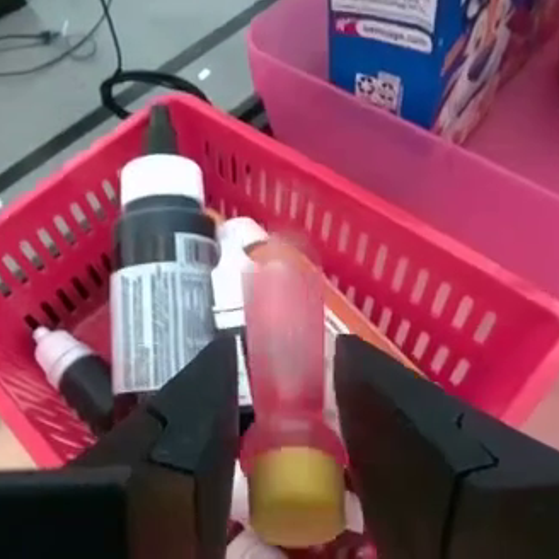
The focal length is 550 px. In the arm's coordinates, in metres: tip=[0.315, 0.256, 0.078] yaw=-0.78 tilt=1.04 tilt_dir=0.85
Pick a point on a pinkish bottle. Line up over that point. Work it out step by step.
Pinkish bottle: pixel (280, 370)
Where the gripper would land: (282, 353)
Gap right in the picture ≈ -0.001 m
Gap up in the picture ≈ -0.009 m
Picture right, in the arm's axes = (cos(yaw), sin(yaw)) = (cos(-0.78), sin(-0.78)) = (0.711, -0.703)
Picture up, in the arm's axes = (-sin(yaw), cos(yaw)) = (0.703, 0.711)
Move = gap right × picture right + gap up × picture up = -0.001 × (0.711, -0.703) + (-0.009) × (0.703, 0.711) = (-0.007, -0.006) m
Goal = tip + move = (0.315, 0.256) + (-0.007, -0.006) = (0.308, 0.250) m
Distance to move = √((-0.007)² + (-0.006)²) = 0.009 m
Lined up before moving (within 0.02 m)? 0.009 < 0.02, so yes
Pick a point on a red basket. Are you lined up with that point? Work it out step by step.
Red basket: pixel (483, 314)
Where the gripper would land: (282, 353)
Gap right in the picture ≈ 0.053 m
Gap up in the picture ≈ 0.026 m
Picture right, in the arm's axes = (cos(yaw), sin(yaw)) = (cos(-0.78), sin(-0.78)) = (0.711, -0.703)
Picture up, in the arm's axes = (-sin(yaw), cos(yaw)) = (0.703, 0.711)
Move = gap right × picture right + gap up × picture up = 0.053 × (0.711, -0.703) + 0.026 × (0.703, 0.711) = (0.056, -0.019) m
Goal = tip + move = (0.315, 0.256) + (0.056, -0.019) = (0.371, 0.237) m
Distance to move = √(0.056² + (-0.019)²) = 0.059 m
Lined up (within 0.02 m)? 0.059 ≥ 0.02, so no
